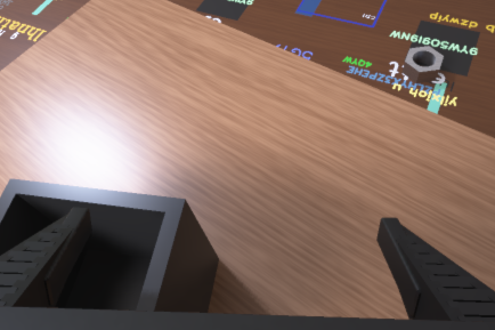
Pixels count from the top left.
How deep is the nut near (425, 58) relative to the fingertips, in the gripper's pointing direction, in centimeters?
14.5 centimeters
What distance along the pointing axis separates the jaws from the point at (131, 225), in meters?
0.034 meters
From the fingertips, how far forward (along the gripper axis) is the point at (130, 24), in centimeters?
21.7 centimeters
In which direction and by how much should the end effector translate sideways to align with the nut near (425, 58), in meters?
0.112 meters to the right
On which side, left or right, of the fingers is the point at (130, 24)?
left
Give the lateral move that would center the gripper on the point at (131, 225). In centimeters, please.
4.2 centimeters to the left
